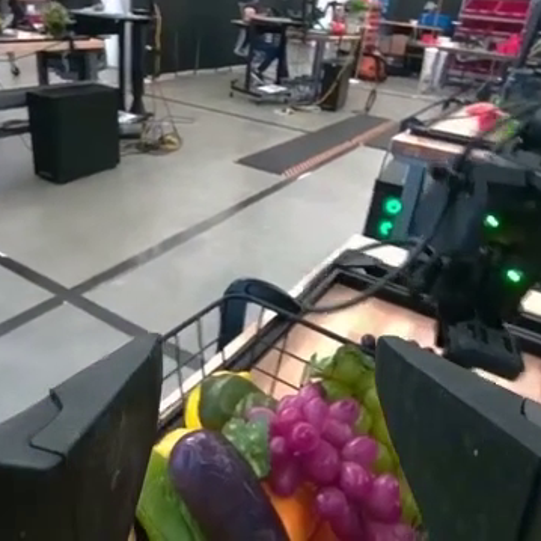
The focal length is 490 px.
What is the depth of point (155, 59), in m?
4.961
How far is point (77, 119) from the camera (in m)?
3.150
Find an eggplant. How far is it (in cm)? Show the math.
Position in the image: (216, 481)
Endpoints: (191, 515), (255, 476)
Size in pixels = sqrt((255 - 191)**2 + (515 - 476)**2) = 75 px
Actual size ~ 3.9 cm
Distance from the camera = focal length * actual size / size in pixels = 490 * 3.9 / 75 = 25.5 cm
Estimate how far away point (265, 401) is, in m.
0.336
